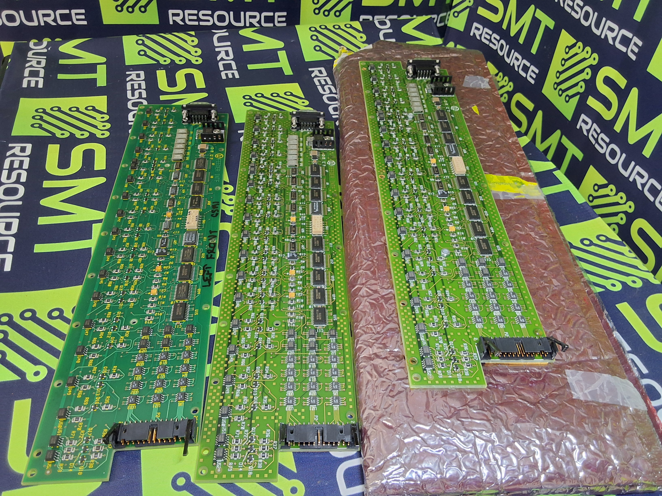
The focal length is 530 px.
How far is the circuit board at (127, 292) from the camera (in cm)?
37.6
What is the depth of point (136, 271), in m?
0.37
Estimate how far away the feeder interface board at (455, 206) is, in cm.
39.3
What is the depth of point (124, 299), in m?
0.37
